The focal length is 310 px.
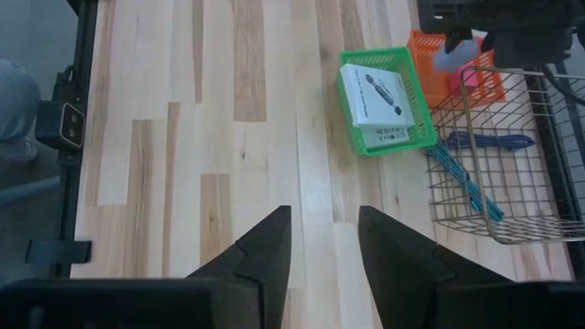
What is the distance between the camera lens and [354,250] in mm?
423

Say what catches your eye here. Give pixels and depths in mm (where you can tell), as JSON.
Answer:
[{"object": "basket", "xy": [523, 232]}, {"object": "purple pen", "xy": [490, 140], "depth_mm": 492}]

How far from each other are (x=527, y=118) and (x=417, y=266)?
62.8 cm

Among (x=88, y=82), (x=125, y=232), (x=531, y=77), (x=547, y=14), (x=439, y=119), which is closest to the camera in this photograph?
(x=547, y=14)

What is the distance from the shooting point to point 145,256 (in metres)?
0.371

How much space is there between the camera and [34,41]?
1.182 meters

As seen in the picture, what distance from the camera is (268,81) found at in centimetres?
45.8

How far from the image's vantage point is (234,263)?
65 mm

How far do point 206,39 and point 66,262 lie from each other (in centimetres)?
33.8

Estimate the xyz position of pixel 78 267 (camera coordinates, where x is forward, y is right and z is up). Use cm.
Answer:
(35.3, -24.6, -11.9)

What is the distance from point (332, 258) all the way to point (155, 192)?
0.805 ft

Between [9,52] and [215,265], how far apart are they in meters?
1.570

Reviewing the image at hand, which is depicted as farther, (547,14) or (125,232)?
(125,232)

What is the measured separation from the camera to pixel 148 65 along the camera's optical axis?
42.7 cm

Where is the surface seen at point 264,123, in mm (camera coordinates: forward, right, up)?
(441, -41, 58)

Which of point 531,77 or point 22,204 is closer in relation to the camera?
point 531,77

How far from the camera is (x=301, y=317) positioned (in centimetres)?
38.9

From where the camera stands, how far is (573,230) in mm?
476
